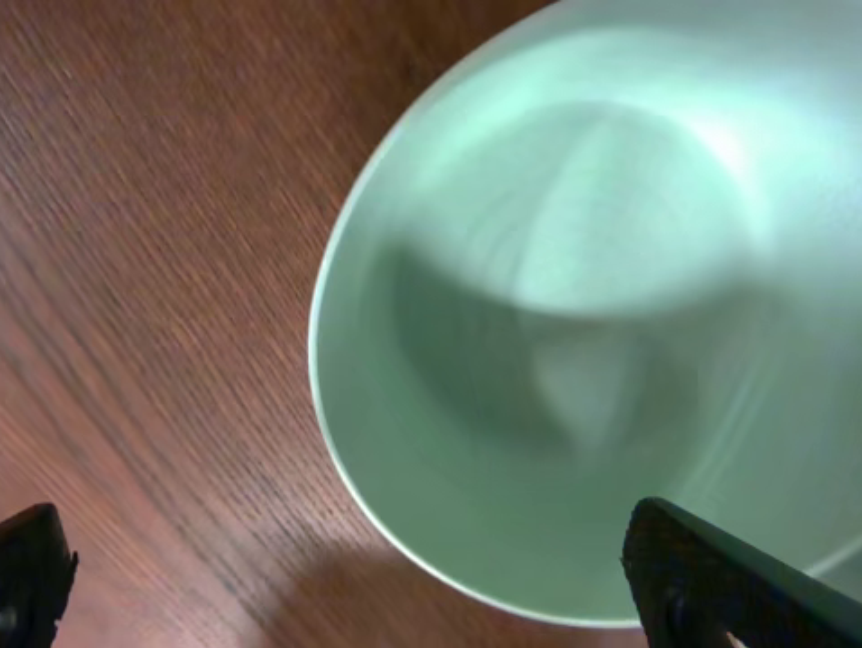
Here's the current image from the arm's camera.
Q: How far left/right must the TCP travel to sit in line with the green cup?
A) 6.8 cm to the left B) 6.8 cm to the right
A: B
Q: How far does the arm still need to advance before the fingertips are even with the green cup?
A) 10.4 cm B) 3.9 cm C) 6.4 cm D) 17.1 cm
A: C
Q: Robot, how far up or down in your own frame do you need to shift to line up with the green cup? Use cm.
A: 1.3 cm up
